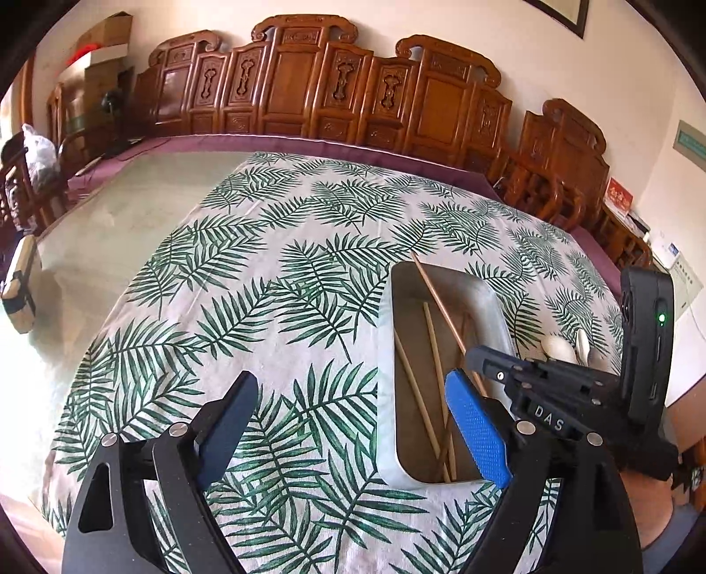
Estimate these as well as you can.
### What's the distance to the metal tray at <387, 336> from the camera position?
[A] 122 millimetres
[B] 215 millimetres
[B]

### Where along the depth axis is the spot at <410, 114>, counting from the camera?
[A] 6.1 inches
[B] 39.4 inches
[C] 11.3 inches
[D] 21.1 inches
[B]

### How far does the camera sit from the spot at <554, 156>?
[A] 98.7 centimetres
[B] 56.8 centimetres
[A]

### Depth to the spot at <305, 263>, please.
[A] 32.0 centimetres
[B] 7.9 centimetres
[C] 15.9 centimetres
[A]

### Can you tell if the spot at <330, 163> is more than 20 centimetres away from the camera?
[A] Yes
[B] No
[A]

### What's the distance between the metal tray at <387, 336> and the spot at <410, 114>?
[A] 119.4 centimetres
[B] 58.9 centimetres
[A]

